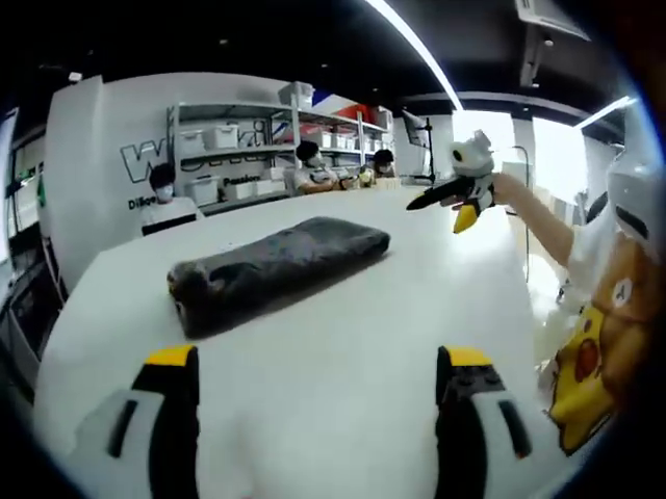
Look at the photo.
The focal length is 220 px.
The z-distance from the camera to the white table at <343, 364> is 17.2 cm.
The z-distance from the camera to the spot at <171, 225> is 94.3 cm.
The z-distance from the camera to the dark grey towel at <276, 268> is 26.9 cm.
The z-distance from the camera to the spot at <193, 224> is 89.0 cm.
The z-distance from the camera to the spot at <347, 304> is 26.1 cm.
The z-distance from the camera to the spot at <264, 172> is 268.4 cm.
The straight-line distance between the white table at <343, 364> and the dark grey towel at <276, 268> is 14.6 cm.
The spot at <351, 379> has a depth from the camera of 15.5 cm.
